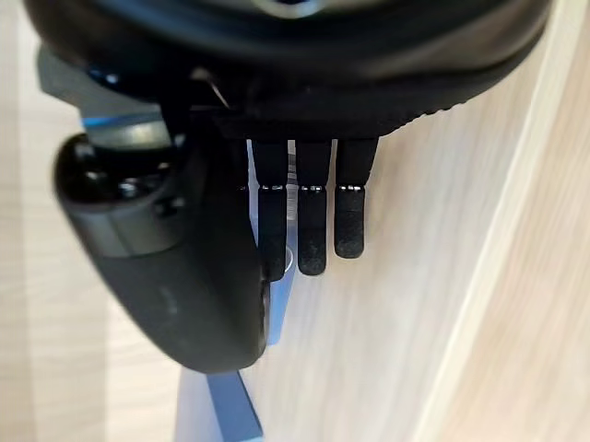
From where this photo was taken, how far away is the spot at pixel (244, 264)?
It's about 77mm away.
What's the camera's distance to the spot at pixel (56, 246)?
I'd say 330mm.
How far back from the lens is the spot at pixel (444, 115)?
It's roughly 124mm from the lens.
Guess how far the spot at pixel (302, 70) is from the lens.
Its depth is about 51mm.
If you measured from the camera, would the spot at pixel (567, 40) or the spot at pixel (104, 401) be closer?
The spot at pixel (567, 40).
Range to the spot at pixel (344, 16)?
Roughly 44mm.
